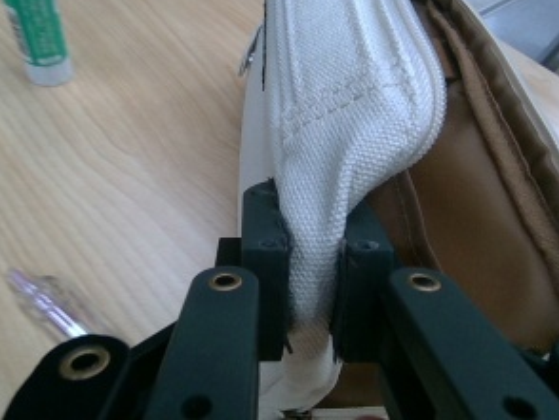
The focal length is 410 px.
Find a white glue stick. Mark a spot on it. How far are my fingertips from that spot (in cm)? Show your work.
Where the fingertips would meet: pixel (297, 215), depth ≈ 11.2 cm
White glue stick: pixel (38, 6), depth ≈ 20.6 cm
Forward = object depth - fingertip depth = 20.6 - 11.2 = 9.4 cm
Right of the fingertips ≈ -12.2 cm
Down from the fingertips ≈ -10.0 cm
Total distance = sqrt(forward^2 + right^2 + down^2) = sqrt(9.4^2 + (-12.2)^2 + (-10.0)^2) = 18.4 cm
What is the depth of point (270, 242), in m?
0.079
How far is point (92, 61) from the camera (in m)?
0.263
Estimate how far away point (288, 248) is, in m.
0.080
